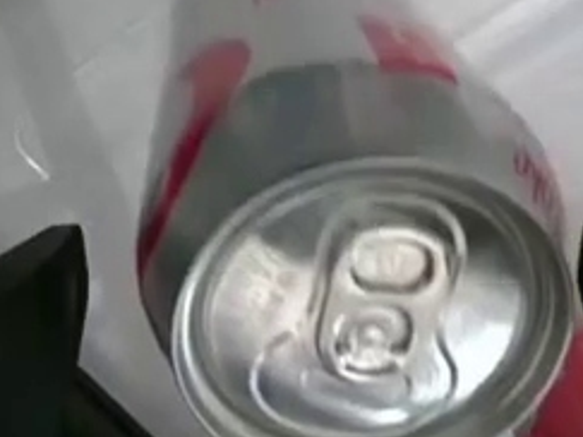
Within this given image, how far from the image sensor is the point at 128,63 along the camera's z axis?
0.210 m

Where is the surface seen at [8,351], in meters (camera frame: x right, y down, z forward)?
(-0.028, 0.013, 0.078)

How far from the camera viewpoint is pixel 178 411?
0.276 m

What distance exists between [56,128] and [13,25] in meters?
0.032

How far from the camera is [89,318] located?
253 mm

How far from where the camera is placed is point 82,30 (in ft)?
0.668

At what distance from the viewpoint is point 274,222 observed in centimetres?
9.7

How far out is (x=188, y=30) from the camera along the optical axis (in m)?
0.206

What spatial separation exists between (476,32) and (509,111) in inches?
1.00

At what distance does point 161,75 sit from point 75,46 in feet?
0.081

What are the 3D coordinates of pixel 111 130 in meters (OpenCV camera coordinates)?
(-0.052, -0.025, 0.220)

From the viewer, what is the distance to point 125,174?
0.746 ft

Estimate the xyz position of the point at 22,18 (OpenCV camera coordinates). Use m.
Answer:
(-0.072, -0.054, 0.201)

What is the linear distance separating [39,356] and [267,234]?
3.1 centimetres

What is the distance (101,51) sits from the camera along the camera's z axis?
0.681 feet

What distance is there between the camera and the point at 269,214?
0.325 feet
